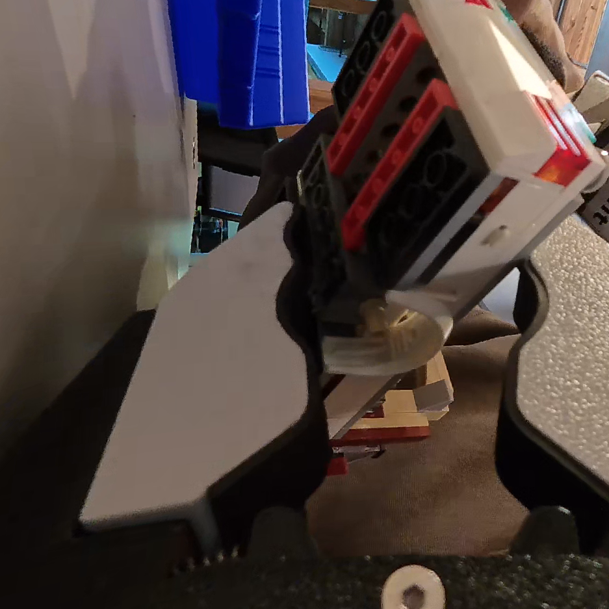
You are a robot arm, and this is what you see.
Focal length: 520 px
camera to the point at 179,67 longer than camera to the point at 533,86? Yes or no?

Yes

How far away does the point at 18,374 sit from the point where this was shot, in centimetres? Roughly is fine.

The point at 18,374 sits 10 cm from the camera.

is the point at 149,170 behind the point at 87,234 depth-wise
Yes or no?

Yes

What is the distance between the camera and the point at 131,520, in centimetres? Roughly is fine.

The depth of the point at 131,520 is 7 cm.

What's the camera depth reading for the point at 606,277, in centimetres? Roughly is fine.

From the lens, the point at 606,277 is about 9 cm away.

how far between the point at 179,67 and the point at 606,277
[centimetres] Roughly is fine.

The vector from the point at 179,67 to the point at 606,277 has a length of 38 cm.

